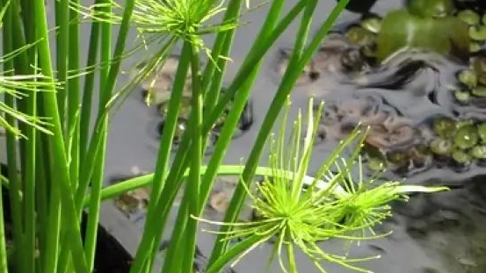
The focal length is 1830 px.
Q: How far is the water lily leaf at (422, 34) away from the spiky green flower head at (315, 206)?
1. 25.6 cm
2. 18.0 cm
3. 51.9 cm
4. 36.5 cm
A: 3
Q: which one is more distant the spiky green flower head at (315, 206) or the water lily leaf at (422, 34)
1. the water lily leaf
2. the spiky green flower head
A: 1
